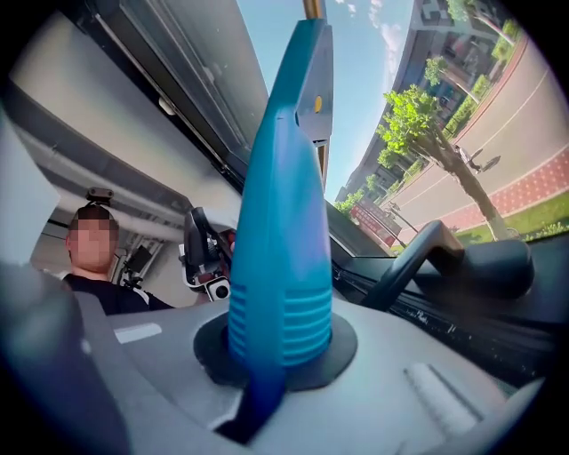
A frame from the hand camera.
the blue handle seen at <283, 250> depth (mm):
53
larger camera distance point <172, 203> or point <208, 189>:
point <172, 203>
distance between the blue handle seen at <283, 250> and point <271, 308> (mm):
25
farther item, point <194, 139> vs point <271, 308>:
point <194, 139>
point <225, 140> camera range (mm):
573
point <177, 177> range from camera (mm):
584
point <227, 199> distance to camera (mm):
660
